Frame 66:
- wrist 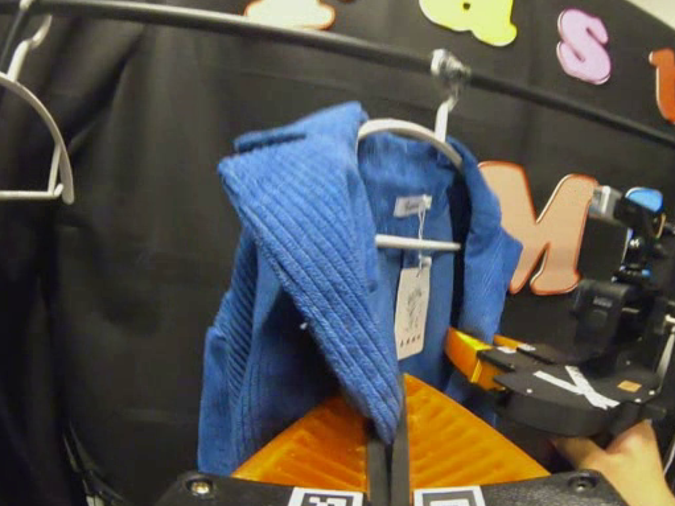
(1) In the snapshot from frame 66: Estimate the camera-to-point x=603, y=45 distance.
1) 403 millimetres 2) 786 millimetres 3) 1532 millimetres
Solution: 2
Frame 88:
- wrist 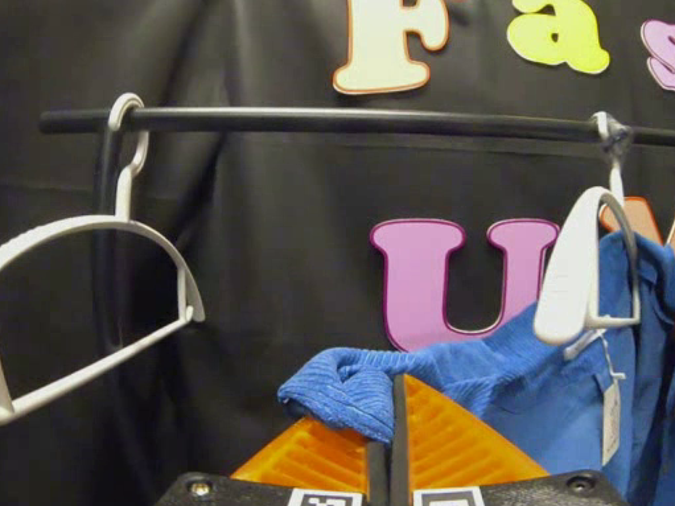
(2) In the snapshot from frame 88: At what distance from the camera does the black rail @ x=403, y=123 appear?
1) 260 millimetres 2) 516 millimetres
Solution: 1
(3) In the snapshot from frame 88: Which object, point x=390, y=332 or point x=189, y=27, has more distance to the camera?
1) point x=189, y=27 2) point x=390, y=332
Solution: 2
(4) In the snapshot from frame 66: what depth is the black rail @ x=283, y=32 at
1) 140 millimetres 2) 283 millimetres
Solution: 2
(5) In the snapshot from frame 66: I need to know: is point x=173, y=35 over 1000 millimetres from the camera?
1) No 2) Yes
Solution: 1
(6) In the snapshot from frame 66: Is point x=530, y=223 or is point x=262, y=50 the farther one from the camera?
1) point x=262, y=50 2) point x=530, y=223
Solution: 2
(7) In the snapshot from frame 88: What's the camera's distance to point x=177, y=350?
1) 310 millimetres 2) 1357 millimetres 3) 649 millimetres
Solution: 3
